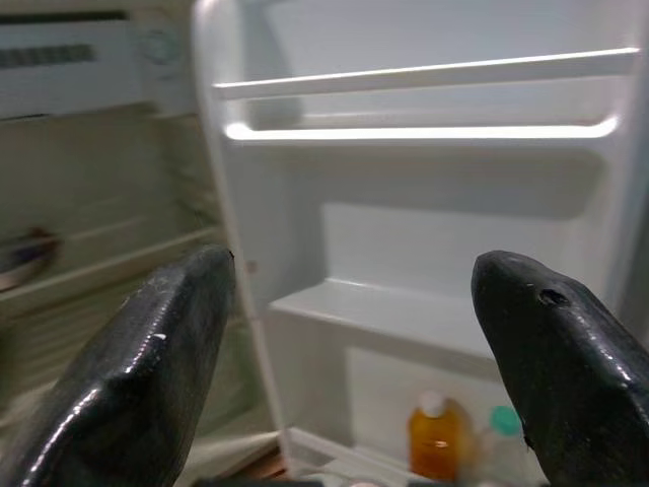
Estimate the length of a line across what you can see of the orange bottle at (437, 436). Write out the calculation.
Physical size: about 6.4 cm
Endpoints: (410, 436), (461, 436)
Size in the image = 461 - 410 = 51 px
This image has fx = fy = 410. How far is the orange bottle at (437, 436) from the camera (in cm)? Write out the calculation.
Depth = focal length * physical size / size in the image = 410 * 6.4 / 51 = 51.5 cm
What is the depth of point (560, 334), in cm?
6.8
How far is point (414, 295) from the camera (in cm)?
47.2
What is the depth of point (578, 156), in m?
0.29
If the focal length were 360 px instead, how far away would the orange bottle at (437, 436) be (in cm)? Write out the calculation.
Depth = focal length * physical size / size in the image = 360 * 6.4 / 51 = 45.2 cm
